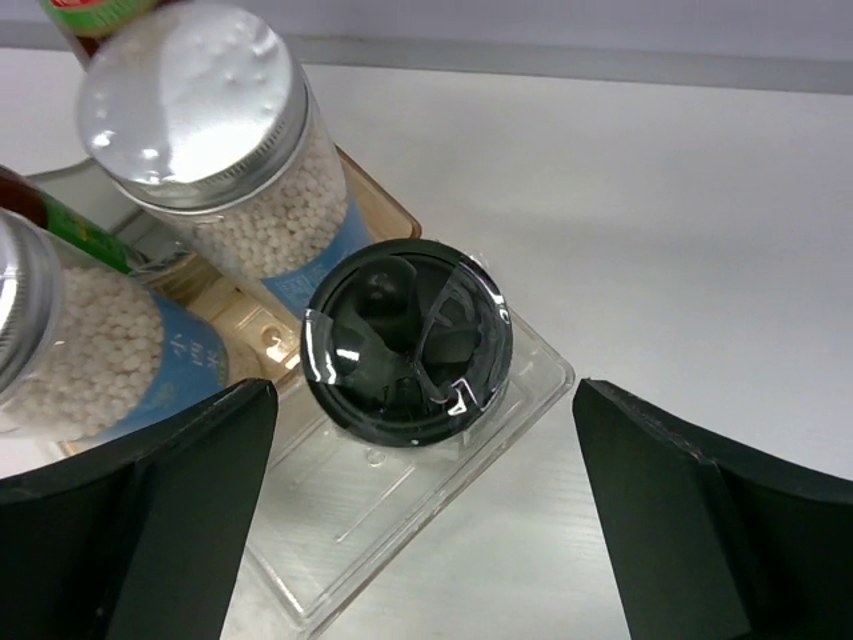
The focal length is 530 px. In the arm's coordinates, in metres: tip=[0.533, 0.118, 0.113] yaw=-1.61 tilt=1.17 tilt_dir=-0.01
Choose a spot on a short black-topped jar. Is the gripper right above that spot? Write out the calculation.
Short black-topped jar: at (407, 327)
Spot straight below the gripper: (422, 391)
Error right in the image ≈ -0.001 m
Error up in the image ≈ 0.011 m
Image right, in the arm's axes = (cos(yaw), sin(yaw)) = (cos(-1.61), sin(-1.61)) = (-0.039, -0.999)
Image up, in the arm's axes = (-sin(yaw), cos(yaw)) = (0.999, -0.039)
Move = error right * image right + error up * image up = -0.001 * (-0.039, -0.999) + 0.011 * (0.999, -0.039) = (0.011, 0.001) m
New position = tip + move = (0.533, 0.118) + (0.011, 0.001) = (0.544, 0.119) m
Distance to move = sqrt(0.011^2 + 0.001^2) = 0.011 m
Lined up (within 0.02 m)? 0.011 < 0.02, so yes
